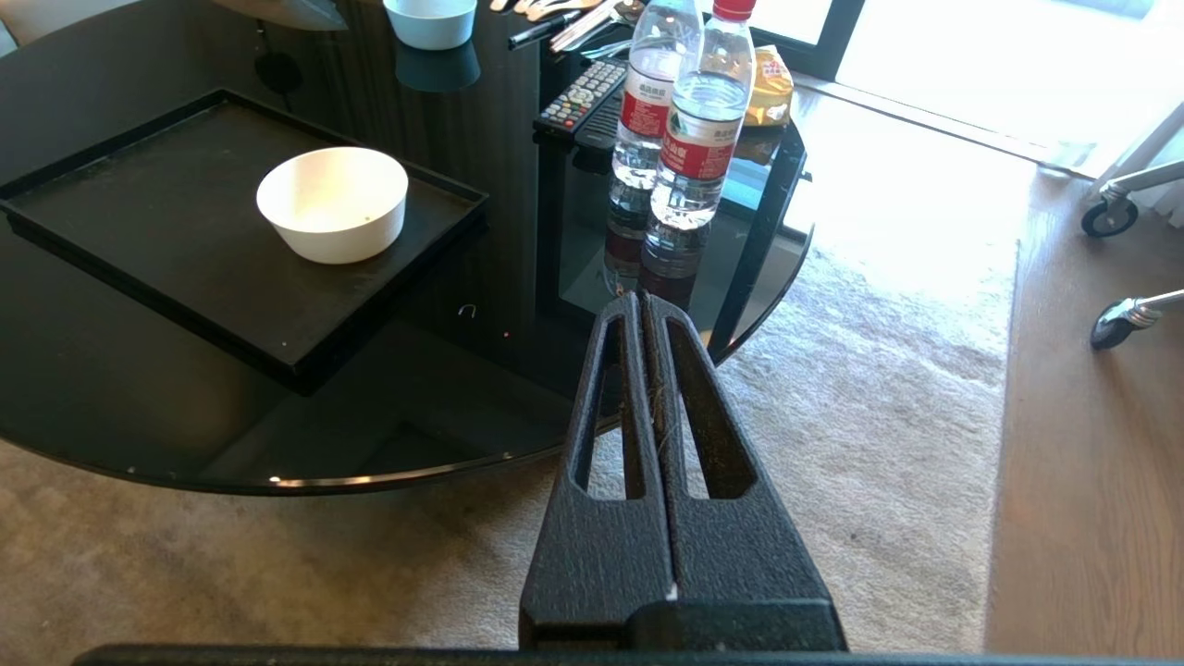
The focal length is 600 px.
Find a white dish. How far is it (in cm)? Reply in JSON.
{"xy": [330, 197], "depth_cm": 54.2}
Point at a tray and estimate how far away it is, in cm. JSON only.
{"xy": [137, 209], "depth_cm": 52.9}
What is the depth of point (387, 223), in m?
0.498
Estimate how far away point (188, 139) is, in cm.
60.6
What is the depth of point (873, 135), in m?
1.633
